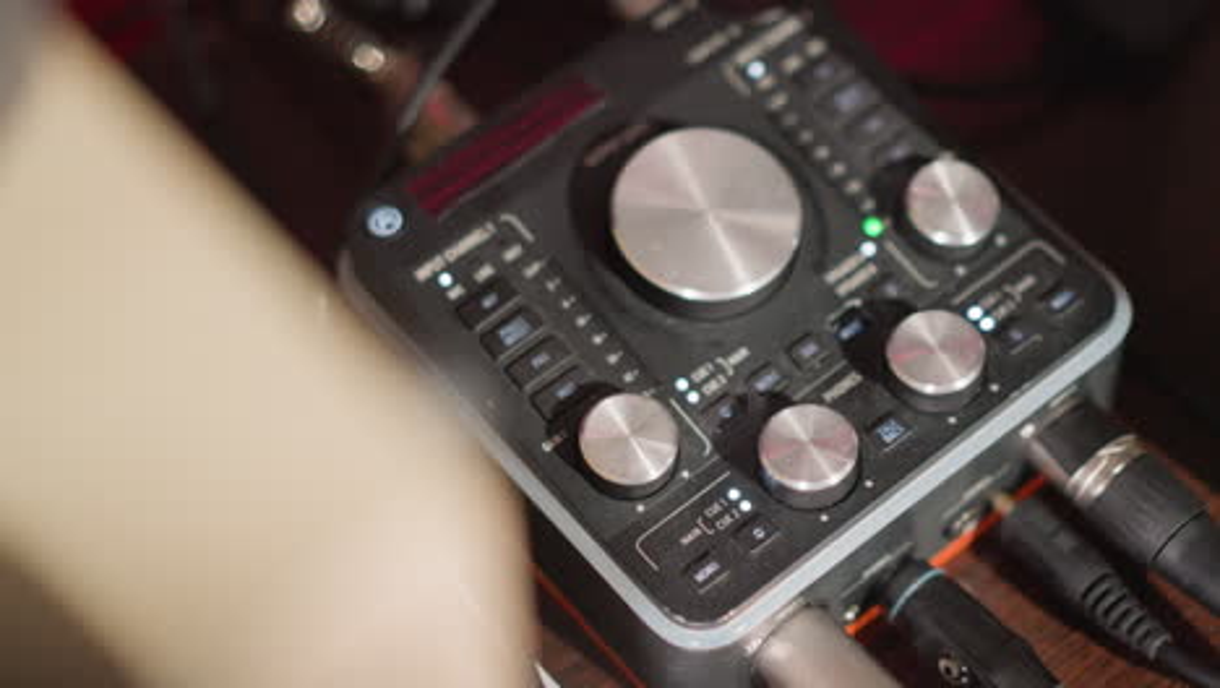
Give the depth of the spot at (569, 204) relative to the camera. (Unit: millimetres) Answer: 595 mm
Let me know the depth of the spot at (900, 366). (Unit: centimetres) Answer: 56.4 cm
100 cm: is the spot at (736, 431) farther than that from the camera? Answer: no
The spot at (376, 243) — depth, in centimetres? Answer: 59.1 cm
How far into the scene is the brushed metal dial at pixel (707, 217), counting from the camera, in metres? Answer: 0.585 m
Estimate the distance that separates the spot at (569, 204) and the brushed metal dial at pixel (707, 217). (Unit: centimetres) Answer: 3.2 cm
